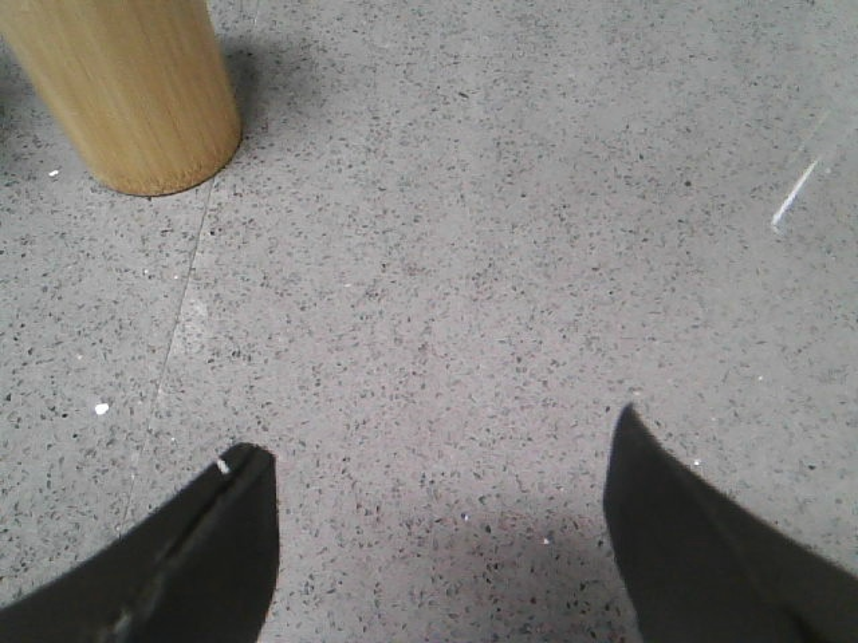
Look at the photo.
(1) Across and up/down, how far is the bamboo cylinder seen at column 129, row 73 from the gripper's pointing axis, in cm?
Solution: 12.1 left / 6.5 up
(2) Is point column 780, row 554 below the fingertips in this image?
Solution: yes
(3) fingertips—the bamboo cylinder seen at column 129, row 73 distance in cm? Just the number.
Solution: 22.5
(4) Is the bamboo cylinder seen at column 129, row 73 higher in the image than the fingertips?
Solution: yes
